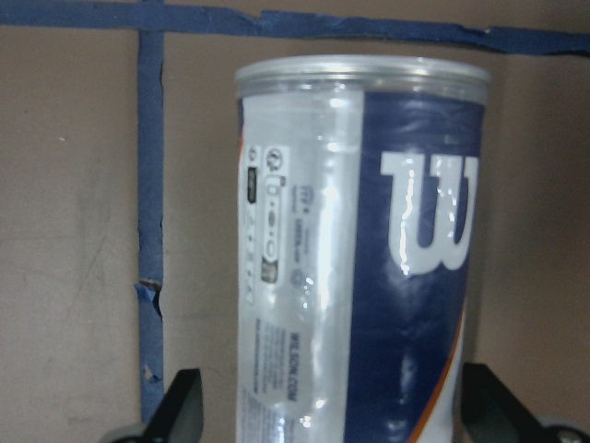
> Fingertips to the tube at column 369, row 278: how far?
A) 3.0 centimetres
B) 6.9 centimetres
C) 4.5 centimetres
B)
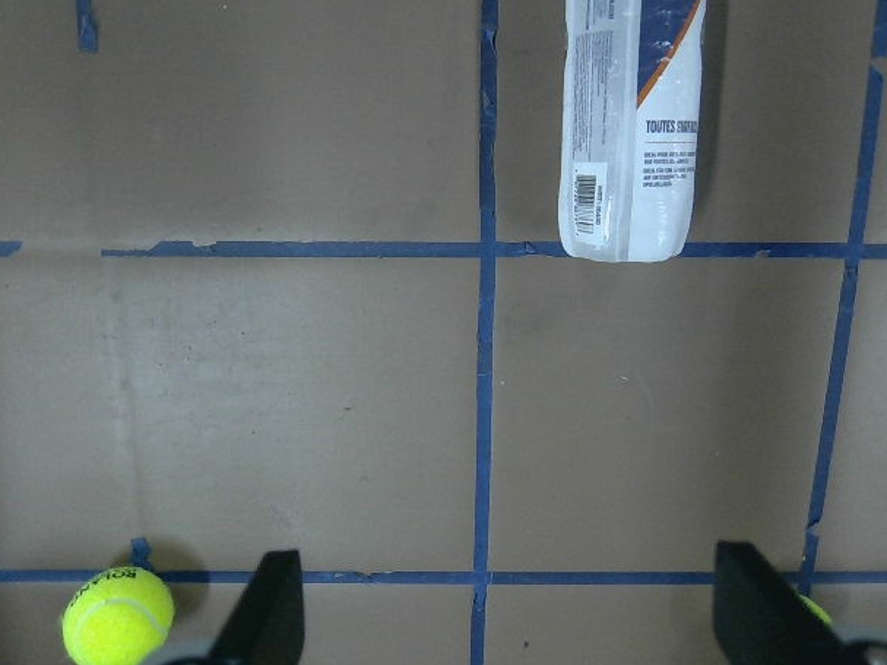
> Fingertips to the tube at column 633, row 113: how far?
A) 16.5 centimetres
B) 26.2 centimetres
B)
